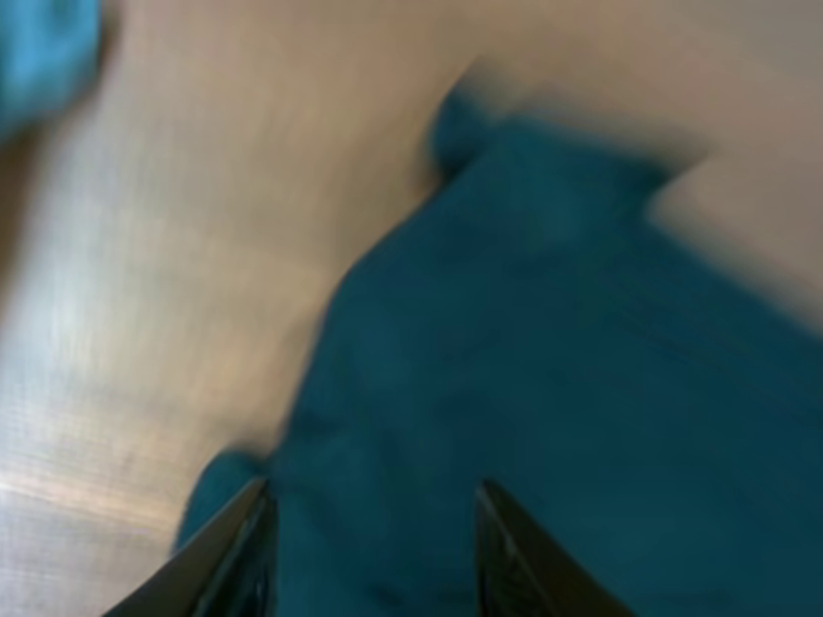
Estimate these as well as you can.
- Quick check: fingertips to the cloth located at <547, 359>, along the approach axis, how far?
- Roughly 194 millimeters
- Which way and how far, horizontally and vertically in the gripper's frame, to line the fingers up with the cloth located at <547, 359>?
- 94 millimeters to the right / 88 millimeters down
